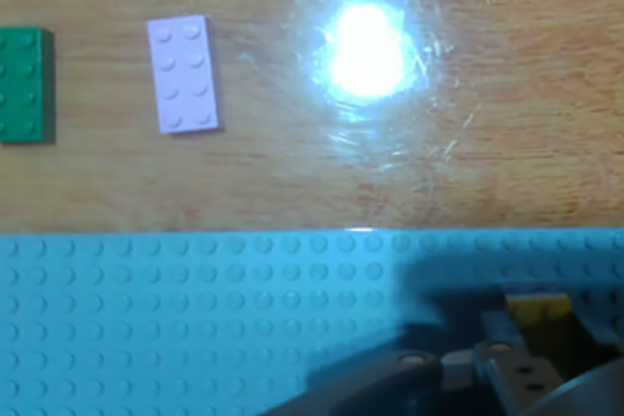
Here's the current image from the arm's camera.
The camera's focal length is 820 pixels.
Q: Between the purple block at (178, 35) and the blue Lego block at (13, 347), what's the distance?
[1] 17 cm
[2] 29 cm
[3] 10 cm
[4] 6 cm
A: 3
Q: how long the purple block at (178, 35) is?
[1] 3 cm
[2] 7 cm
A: 1
